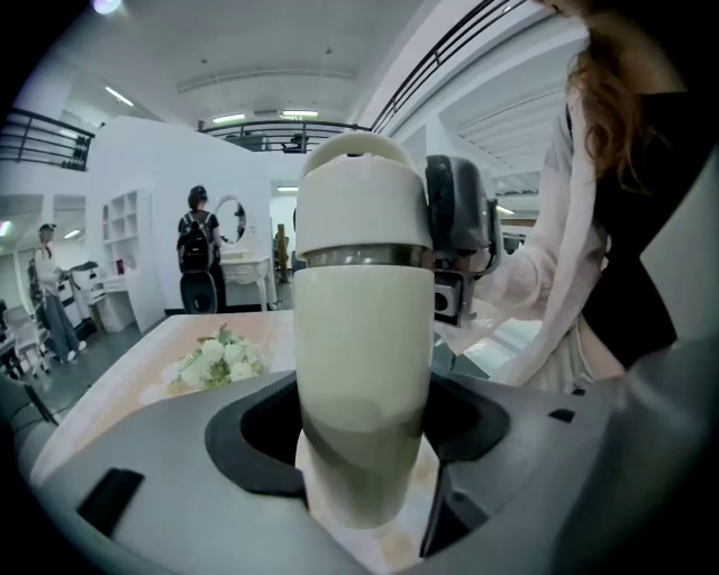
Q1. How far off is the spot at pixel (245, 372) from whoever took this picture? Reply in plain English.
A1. Its depth is about 24 cm.

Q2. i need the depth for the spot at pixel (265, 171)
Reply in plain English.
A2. 187 cm.

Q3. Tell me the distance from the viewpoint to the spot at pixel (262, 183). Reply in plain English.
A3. It's roughly 188 cm from the lens.

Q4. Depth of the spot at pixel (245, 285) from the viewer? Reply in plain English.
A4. Its depth is about 178 cm.

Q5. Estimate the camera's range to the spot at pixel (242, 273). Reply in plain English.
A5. I'd say 170 cm.

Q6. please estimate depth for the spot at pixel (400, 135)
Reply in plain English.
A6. The spot at pixel (400, 135) sits about 192 cm away.

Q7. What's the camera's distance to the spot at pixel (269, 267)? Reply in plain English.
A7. 209 cm or so.

